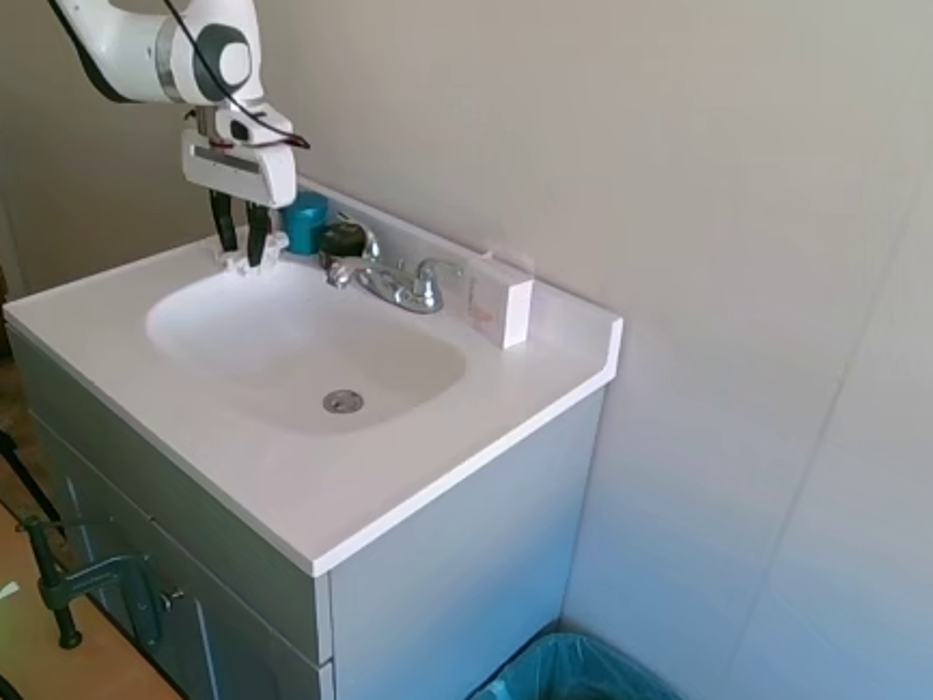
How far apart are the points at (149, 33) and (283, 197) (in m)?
0.23
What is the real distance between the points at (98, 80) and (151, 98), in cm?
6.1
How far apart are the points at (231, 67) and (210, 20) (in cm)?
5.3
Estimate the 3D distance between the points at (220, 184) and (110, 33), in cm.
23.1
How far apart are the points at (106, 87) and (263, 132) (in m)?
0.18
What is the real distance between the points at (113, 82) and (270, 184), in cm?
20.6
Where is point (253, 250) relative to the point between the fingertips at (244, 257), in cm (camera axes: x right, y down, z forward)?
2.0, -0.2, -3.9
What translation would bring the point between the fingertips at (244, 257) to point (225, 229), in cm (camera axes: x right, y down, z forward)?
-2.6, -3.8, -0.5
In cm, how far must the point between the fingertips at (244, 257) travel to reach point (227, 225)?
5.0
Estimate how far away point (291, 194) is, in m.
1.07
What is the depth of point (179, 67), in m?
0.93
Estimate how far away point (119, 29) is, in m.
0.94
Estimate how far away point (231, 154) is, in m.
1.08
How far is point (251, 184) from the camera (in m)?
1.07
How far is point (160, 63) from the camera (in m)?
0.93
